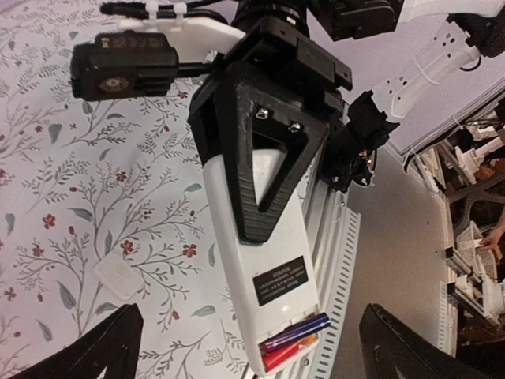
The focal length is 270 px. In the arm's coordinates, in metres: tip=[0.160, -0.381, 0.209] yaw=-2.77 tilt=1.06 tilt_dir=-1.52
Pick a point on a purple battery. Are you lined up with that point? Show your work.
Purple battery: at (314, 324)
Spot straight below the gripper: (154, 323)
Error right in the image ~ 0.061 m
Error up in the image ~ 0.001 m
Image right, in the arm's axes = (cos(yaw), sin(yaw)) = (cos(-2.77), sin(-2.77)) = (-0.932, -0.363)
Image up, in the arm's axes = (-sin(yaw), cos(yaw)) = (0.363, -0.932)
Move = error right * image right + error up * image up = 0.061 * (-0.932, -0.363) + 0.001 * (0.363, -0.932) = (-0.056, -0.023) m
Target = tip + move = (0.160, -0.381) + (-0.056, -0.023) = (0.104, -0.404) m
Distance to move = sqrt((-0.056)**2 + (-0.023)**2) = 0.061 m
Lined up (within 0.02 m)? 0.061 >= 0.02, so no
